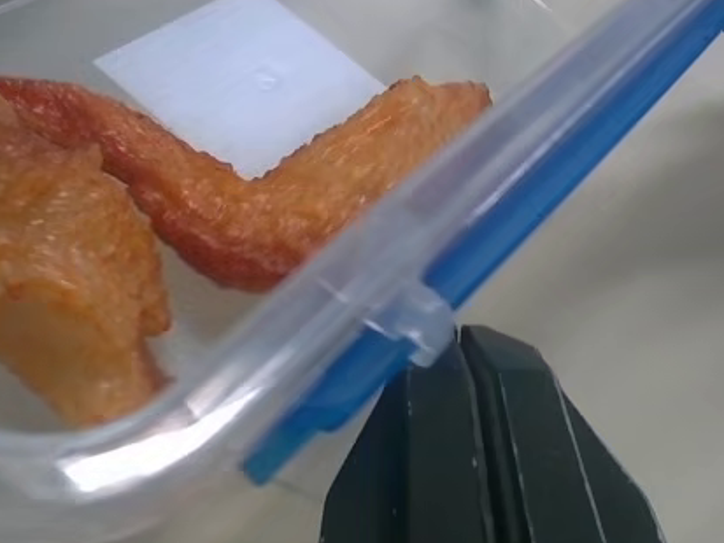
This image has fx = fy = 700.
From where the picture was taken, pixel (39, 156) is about 11.2 centimetres away.
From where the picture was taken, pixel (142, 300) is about 11.7 centimetres away.
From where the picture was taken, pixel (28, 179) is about 11.0 centimetres away.
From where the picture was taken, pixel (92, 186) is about 11.3 centimetres away.
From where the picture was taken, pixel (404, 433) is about 6.7 centimetres away.
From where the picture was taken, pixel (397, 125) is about 14.7 centimetres away.
